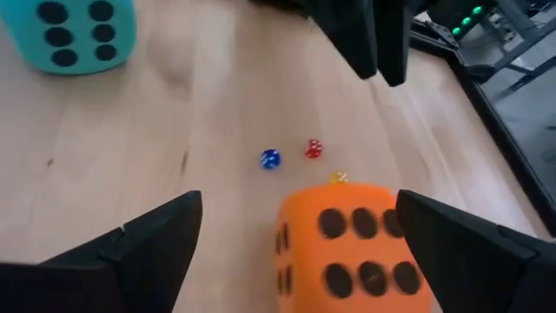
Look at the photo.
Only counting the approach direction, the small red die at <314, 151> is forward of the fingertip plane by 169 millimetres.
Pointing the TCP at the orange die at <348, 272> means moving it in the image down.
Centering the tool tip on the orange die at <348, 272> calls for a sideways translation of 27 millimetres right.
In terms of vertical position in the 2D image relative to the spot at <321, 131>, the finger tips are further down.
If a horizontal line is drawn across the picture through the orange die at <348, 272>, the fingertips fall above it.
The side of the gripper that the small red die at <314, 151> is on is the right.
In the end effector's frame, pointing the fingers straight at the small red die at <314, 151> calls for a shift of 26 millimetres right and 40 millimetres down.
